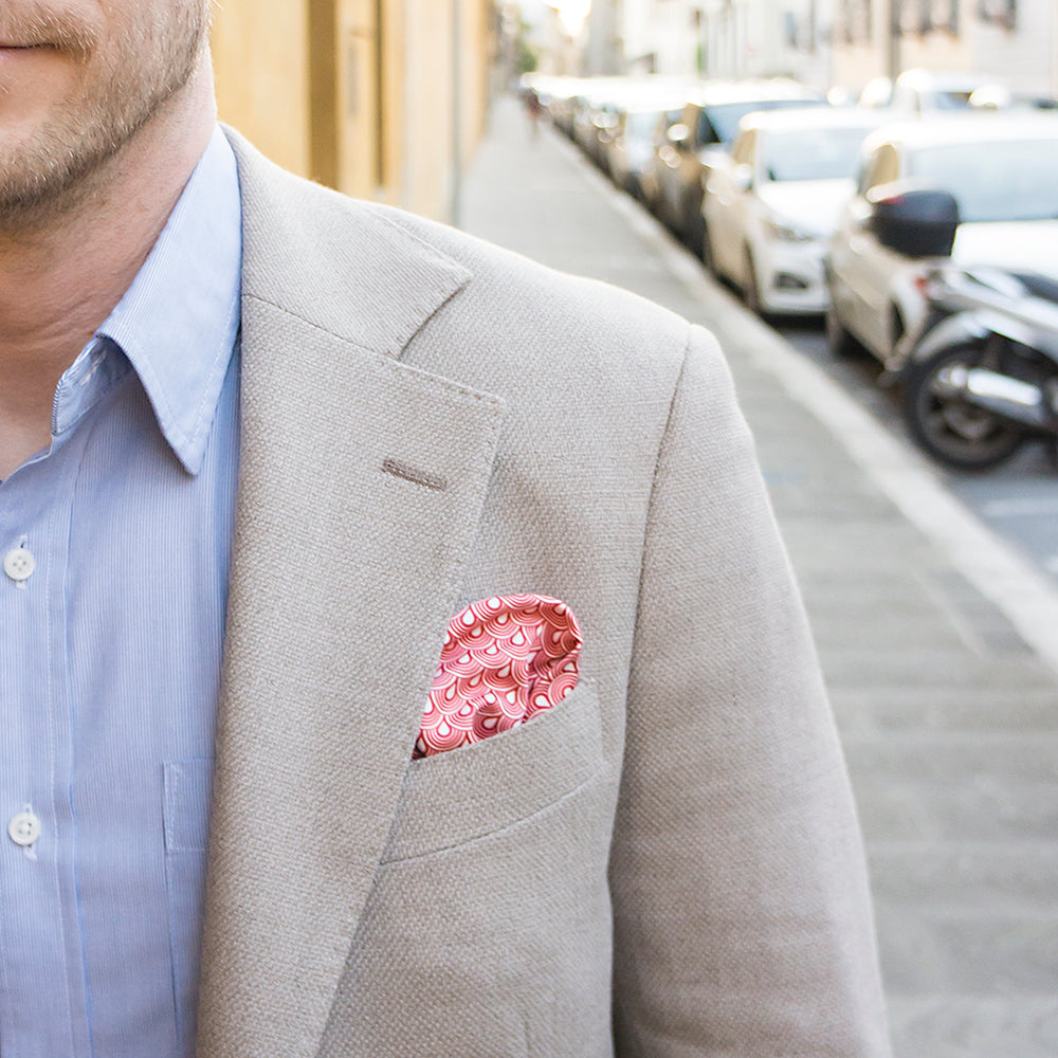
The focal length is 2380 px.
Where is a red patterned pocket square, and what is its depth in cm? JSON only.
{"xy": [499, 669], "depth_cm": 80.9}
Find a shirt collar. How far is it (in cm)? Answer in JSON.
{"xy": [184, 308], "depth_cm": 83.5}
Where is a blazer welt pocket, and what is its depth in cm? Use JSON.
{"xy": [498, 778], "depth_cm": 79.8}
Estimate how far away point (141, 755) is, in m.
0.794
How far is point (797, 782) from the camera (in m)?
0.853
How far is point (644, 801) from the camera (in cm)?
84.5
